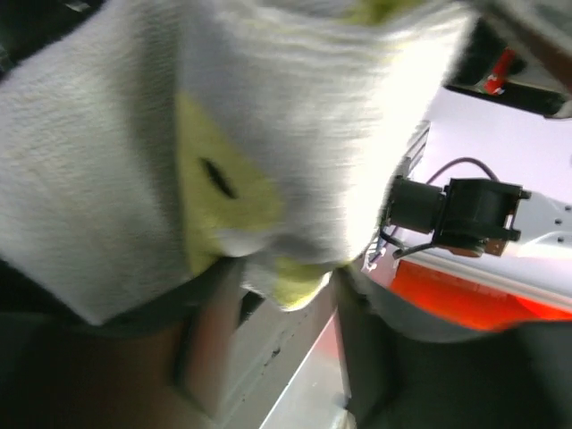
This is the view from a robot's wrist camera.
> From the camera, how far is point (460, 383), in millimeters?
48 millimeters
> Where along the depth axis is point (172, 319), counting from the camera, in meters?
0.076 meters
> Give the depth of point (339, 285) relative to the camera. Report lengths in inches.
5.0 inches
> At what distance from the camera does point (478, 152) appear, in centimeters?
66.4 centimeters
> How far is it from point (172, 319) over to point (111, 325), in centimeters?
1.2 centimeters
